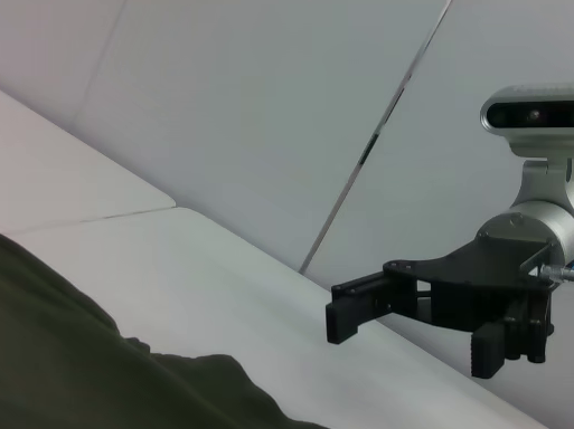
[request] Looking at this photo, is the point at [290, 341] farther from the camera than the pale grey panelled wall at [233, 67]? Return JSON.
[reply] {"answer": false}
